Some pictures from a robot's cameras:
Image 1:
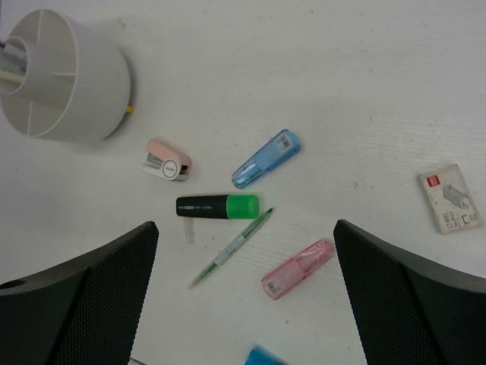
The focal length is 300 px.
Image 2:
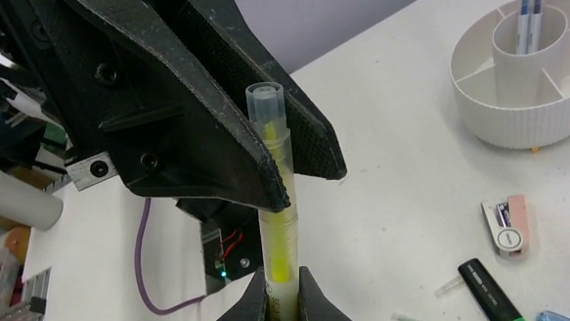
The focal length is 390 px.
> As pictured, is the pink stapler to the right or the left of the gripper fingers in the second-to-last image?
left
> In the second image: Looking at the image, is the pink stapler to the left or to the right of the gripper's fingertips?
right
